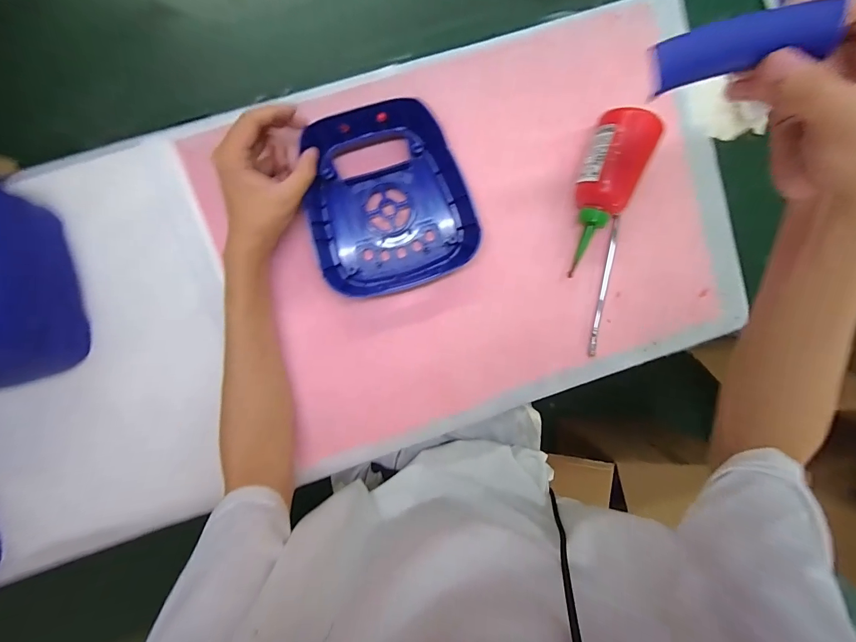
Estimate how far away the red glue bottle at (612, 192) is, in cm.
41.1
